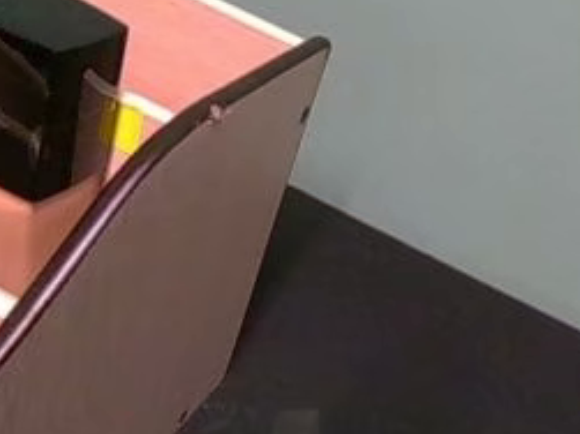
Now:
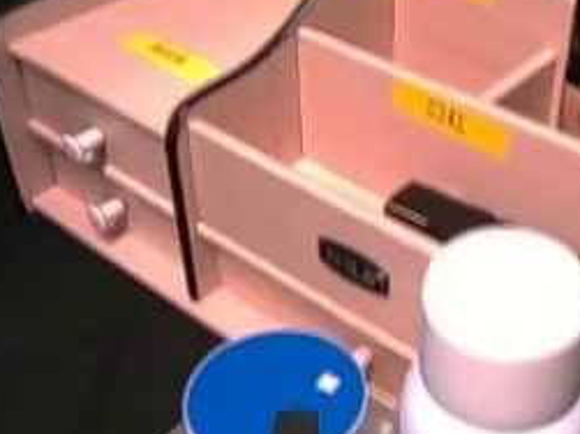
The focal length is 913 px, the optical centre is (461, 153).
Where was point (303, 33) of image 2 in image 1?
out of view
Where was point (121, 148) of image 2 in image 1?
out of view
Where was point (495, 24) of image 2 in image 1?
out of view
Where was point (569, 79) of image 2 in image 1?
out of view
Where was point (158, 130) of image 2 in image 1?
out of view
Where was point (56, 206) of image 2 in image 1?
out of view
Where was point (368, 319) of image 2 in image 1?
out of view
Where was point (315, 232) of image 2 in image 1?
out of view
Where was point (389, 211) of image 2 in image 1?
out of view
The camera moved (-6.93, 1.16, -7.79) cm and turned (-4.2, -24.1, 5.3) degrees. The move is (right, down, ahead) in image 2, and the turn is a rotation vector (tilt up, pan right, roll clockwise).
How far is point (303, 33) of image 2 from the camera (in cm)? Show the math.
Match in image 1: out of view, so can't triangulate
Estimated depth ≈ 34.9 cm
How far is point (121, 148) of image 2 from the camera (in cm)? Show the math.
Match in image 1: out of view, so can't triangulate
Estimated depth ≈ 35.7 cm
